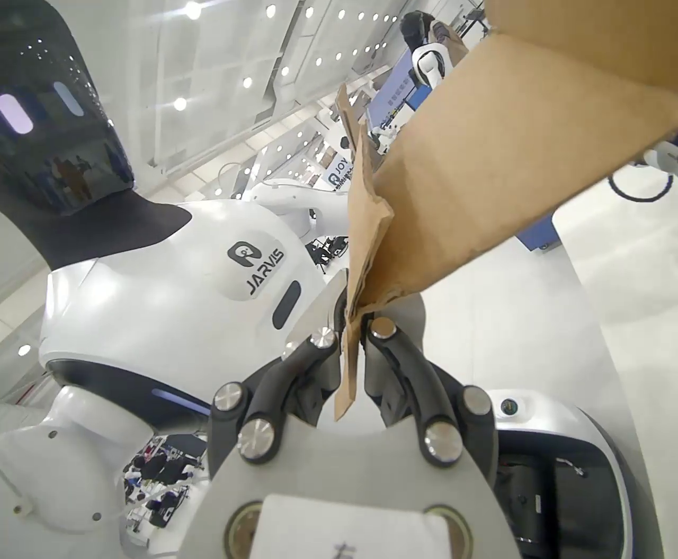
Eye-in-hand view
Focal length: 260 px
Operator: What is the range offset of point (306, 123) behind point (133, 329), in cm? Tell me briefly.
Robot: 565 centimetres behind.
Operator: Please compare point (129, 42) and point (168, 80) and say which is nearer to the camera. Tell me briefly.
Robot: Closer: point (129, 42)
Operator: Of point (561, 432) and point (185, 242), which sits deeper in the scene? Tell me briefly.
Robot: That's point (561, 432).
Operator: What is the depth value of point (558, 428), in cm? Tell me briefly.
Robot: It's 60 centimetres away.
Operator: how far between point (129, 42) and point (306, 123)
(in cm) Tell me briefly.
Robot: I get 380 centimetres.
